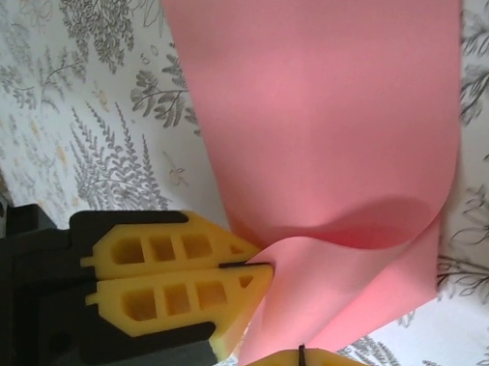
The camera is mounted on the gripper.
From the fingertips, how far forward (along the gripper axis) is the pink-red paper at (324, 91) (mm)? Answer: 44 mm
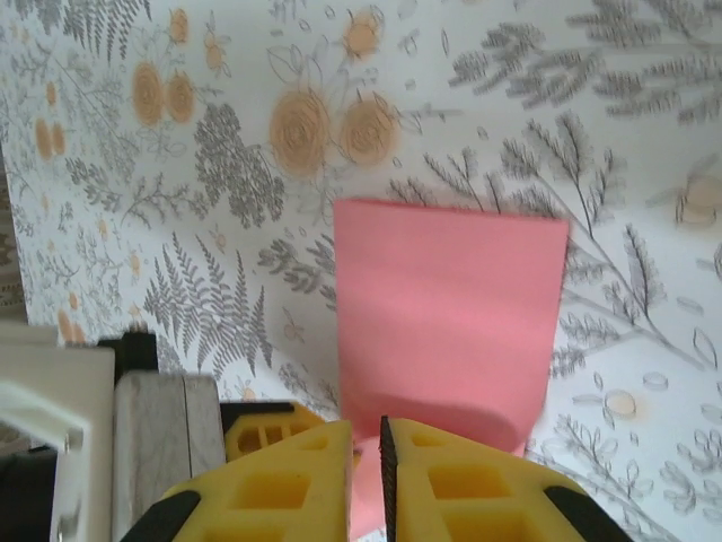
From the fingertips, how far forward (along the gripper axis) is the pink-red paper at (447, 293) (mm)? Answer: 87 mm
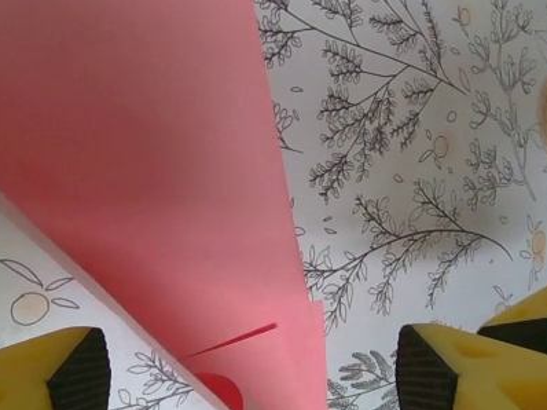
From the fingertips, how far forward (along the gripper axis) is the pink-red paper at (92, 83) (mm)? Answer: 56 mm
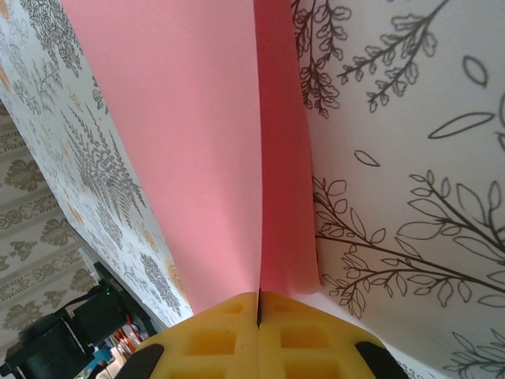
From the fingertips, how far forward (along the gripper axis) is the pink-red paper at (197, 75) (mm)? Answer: 20 mm
